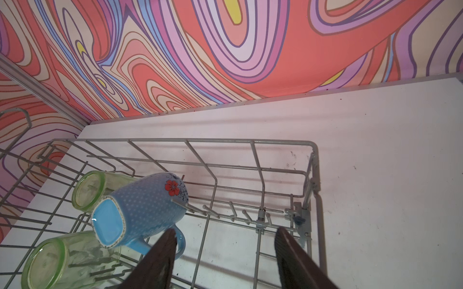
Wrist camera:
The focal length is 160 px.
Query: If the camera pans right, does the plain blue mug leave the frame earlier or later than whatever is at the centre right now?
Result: earlier
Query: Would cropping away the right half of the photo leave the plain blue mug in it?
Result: yes
